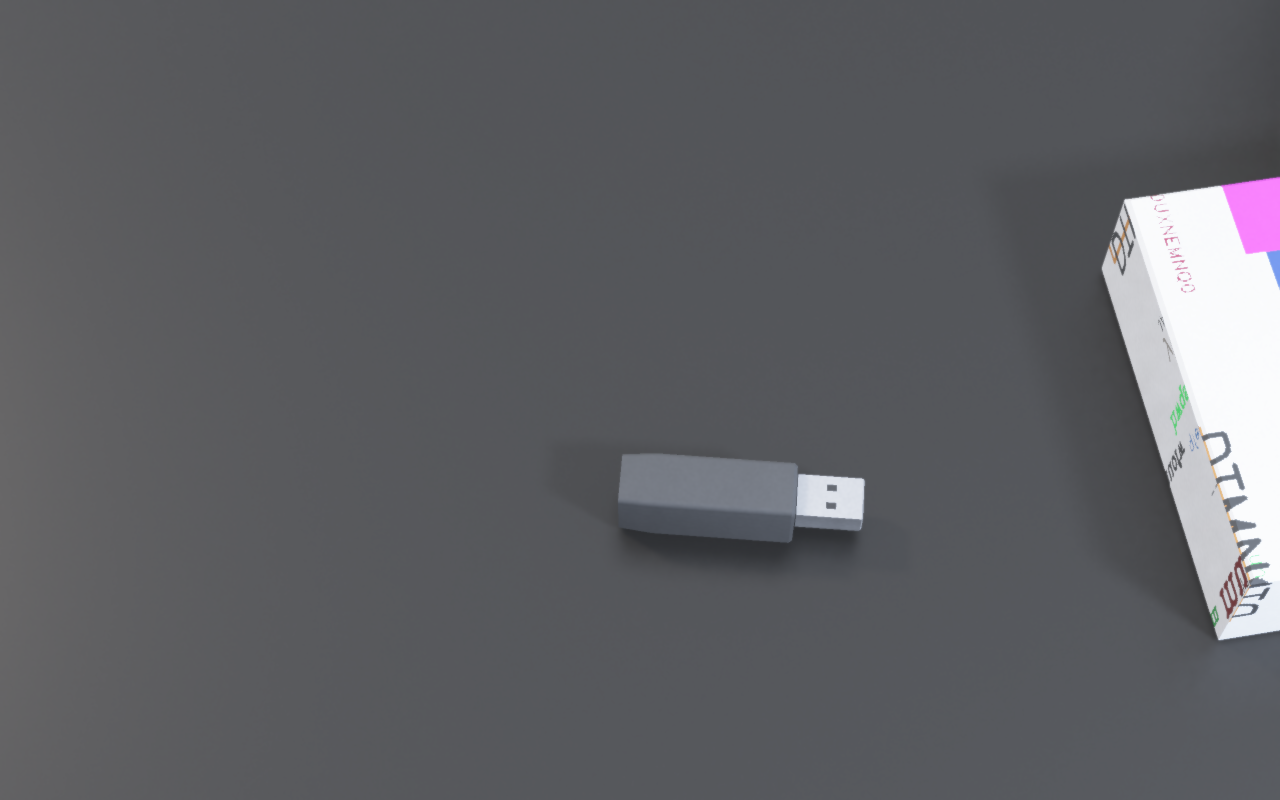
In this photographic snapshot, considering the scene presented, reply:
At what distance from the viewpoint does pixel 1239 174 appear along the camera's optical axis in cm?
44.6

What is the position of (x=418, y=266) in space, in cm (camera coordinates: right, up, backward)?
(-4.3, 2.6, -43.6)

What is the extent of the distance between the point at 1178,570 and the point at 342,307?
16.2cm

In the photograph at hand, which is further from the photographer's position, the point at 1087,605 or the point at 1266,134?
the point at 1266,134

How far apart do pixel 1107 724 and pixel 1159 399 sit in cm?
6.1

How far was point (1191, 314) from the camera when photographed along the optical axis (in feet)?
1.316

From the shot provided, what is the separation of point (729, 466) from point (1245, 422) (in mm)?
89

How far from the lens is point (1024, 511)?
411mm

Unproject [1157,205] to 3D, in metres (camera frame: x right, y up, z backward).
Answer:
(0.094, 0.035, -0.412)

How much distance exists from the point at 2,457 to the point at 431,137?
104mm

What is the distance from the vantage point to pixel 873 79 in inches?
17.99

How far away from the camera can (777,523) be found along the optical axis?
400 millimetres

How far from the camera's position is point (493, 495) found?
413mm

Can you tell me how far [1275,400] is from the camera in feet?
1.289

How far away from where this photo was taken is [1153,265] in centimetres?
40.6

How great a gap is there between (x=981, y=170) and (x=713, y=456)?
0.083 meters

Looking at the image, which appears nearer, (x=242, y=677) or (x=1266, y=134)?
(x=242, y=677)

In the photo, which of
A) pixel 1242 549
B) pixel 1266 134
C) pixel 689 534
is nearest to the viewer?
pixel 1242 549

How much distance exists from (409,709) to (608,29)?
151mm

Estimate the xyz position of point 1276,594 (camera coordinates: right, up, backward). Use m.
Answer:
(0.107, -0.033, -0.383)

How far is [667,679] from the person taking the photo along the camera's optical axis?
39.5 centimetres

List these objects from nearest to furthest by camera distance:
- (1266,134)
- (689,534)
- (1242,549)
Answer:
(1242,549)
(689,534)
(1266,134)
